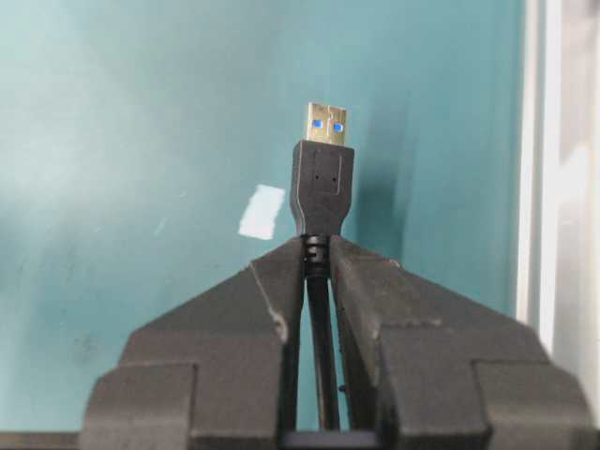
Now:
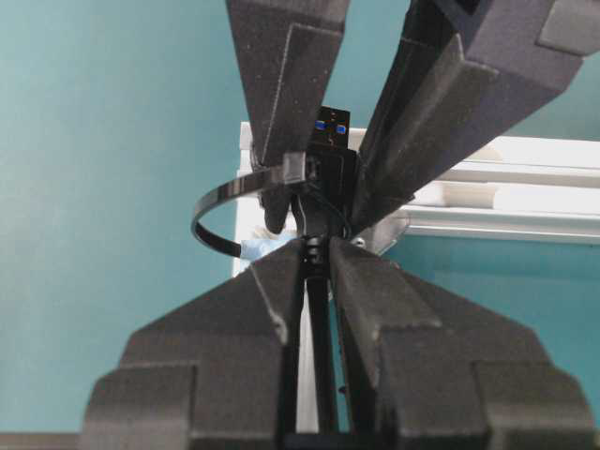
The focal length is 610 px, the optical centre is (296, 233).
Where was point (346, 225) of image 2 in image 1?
moved
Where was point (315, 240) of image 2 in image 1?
moved
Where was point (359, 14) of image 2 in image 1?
out of view
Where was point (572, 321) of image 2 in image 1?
out of view
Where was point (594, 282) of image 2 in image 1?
out of view
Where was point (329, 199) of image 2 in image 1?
moved
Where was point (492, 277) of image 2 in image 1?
out of view
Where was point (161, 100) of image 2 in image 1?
out of view
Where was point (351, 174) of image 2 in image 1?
moved
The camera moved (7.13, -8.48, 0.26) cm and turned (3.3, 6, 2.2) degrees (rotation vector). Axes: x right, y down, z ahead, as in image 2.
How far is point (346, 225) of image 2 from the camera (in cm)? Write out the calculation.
Same point in image 1: it moved, so can't triangulate
Depth by eye ~ 15.8 cm
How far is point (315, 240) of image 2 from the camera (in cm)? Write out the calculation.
Same point in image 1: it moved, so can't triangulate
Depth by eye ~ 15.2 cm
